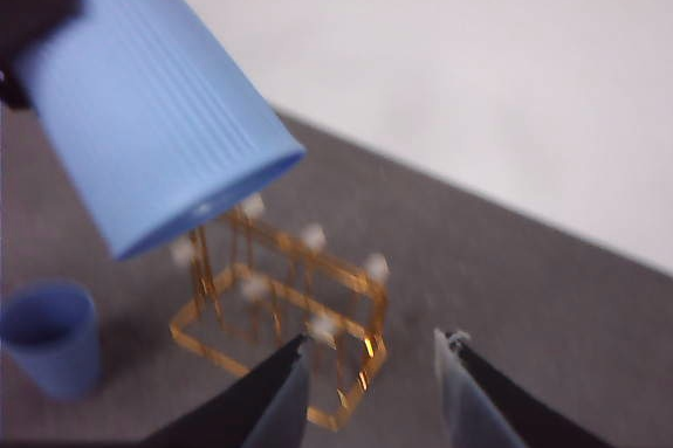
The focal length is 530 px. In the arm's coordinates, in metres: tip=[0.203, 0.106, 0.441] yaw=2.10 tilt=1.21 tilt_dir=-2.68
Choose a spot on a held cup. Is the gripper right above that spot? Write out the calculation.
Held cup: pixel (153, 107)
Going straight down, the gripper lands: below the image
Gap right in the image ≈ -0.093 m
Gap up in the image ≈ 0.111 m
Image right, in the arm's axes = (cos(yaw), sin(yaw)) = (cos(2.10), sin(2.10)) = (-0.505, 0.863)
Image up, in the arm's axes = (-sin(yaw), cos(yaw)) = (-0.863, -0.505)
Move = gap right × image right + gap up × image up = -0.093 × (-0.505, 0.863) + 0.111 × (-0.863, -0.505) = (-0.049, -0.136) m
Target = tip + move = (0.203, 0.106) + (-0.049, -0.136) = (0.154, -0.030) m
Length of the move = √((-0.049)² + (-0.136)²) = 0.145 m
Lined up (within 0.02 m)? 0.145 ≥ 0.02, so no
